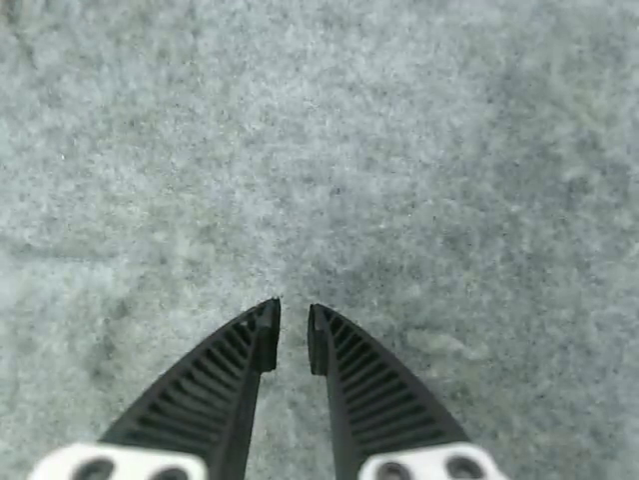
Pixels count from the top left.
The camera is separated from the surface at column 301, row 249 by 0.159 meters.
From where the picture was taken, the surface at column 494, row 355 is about 0.153 meters away.
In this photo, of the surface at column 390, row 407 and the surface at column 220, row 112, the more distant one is the surface at column 220, row 112.
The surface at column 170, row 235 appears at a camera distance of 0.163 meters.
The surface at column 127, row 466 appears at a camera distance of 0.072 meters.
